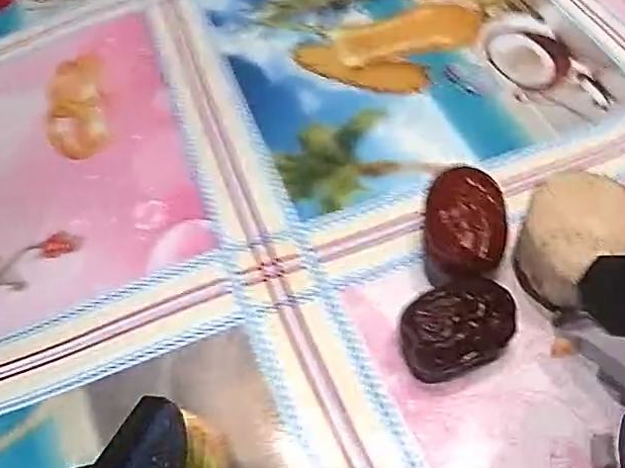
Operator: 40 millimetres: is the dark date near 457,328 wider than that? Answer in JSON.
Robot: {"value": false}
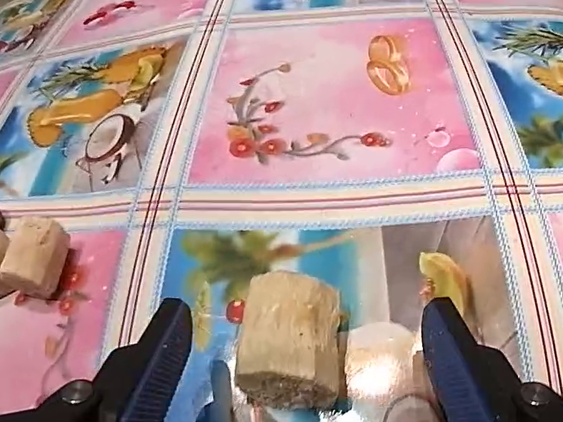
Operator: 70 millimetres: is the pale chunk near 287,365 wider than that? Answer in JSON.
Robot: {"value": false}
